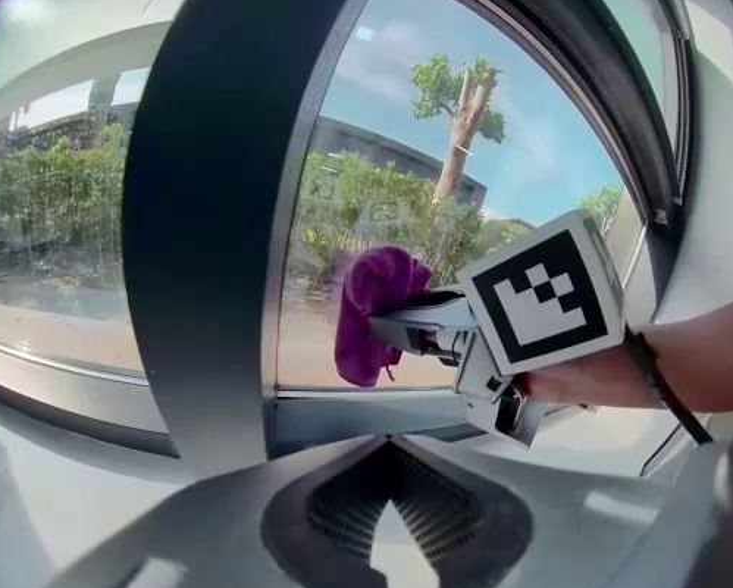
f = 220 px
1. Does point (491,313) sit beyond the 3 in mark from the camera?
yep
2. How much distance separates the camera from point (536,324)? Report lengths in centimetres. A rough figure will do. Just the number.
8
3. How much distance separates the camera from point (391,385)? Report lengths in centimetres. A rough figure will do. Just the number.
34
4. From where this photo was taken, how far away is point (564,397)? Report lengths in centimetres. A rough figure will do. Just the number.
10
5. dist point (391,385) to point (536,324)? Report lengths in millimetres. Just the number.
295
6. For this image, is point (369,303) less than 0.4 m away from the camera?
yep
